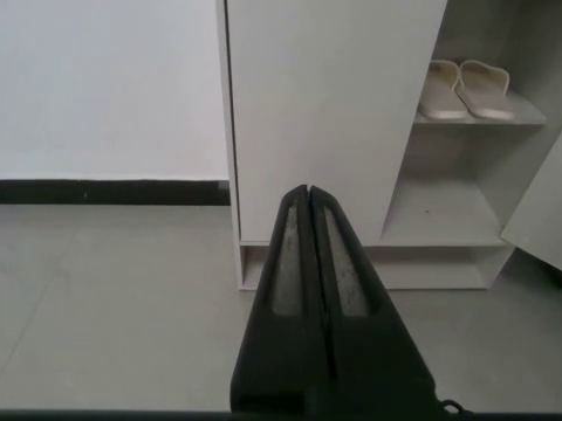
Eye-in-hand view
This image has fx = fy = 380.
point-to-point distance the surface at (x=479, y=191)–the surface at (x=489, y=161): 0.060m
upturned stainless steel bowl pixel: Not found
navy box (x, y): Can't see any navy box
white slippers pixel: (x=466, y=91)
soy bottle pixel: Not in this picture
measured distance the surface at (x=207, y=164) to the surface at (x=281, y=121): 0.368m
